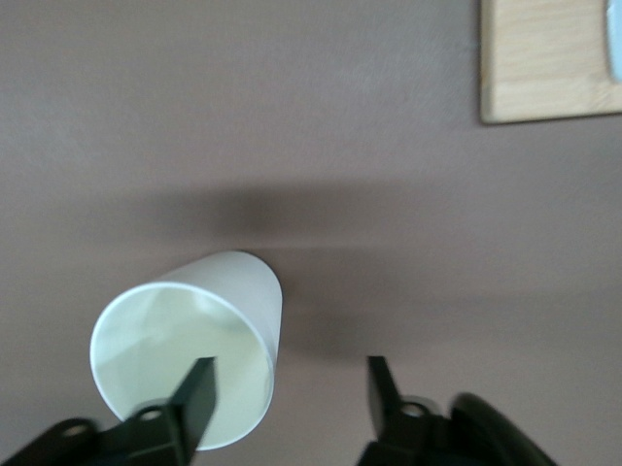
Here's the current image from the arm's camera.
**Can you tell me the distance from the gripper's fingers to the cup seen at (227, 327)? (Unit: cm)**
7.1 cm

